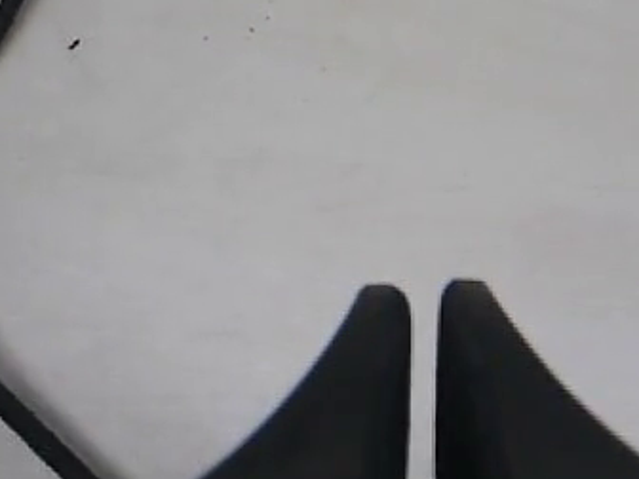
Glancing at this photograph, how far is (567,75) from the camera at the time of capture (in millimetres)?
318

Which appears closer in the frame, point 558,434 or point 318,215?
point 558,434

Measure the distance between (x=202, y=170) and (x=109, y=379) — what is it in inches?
2.83

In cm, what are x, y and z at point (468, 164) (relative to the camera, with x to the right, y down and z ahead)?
(5.0, -2.5, 31.2)

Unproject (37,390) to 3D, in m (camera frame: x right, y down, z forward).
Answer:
(-0.085, 0.045, 0.302)

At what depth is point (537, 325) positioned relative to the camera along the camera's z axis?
0.30 metres

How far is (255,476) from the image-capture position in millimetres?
75

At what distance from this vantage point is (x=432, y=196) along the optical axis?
12.19 inches

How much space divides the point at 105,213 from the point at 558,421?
25.1 centimetres

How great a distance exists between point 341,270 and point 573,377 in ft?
0.26

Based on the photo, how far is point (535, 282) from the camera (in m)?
0.30

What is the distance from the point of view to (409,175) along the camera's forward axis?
1.024ft

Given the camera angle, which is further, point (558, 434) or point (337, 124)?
point (337, 124)

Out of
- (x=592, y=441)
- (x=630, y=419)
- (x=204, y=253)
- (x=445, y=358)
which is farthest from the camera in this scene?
(x=204, y=253)

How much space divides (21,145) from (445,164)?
0.14 m

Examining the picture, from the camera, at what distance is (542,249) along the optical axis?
302 mm

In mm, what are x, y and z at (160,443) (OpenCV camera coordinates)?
(-47, 60, 295)

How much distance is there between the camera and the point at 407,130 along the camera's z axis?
317 millimetres

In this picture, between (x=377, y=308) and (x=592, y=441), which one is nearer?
(x=592, y=441)

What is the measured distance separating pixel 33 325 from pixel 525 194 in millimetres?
162

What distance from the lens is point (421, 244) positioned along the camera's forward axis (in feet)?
1.00

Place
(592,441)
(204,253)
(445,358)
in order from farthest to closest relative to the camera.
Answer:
(204,253) > (445,358) > (592,441)

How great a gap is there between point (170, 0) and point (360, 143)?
89 millimetres
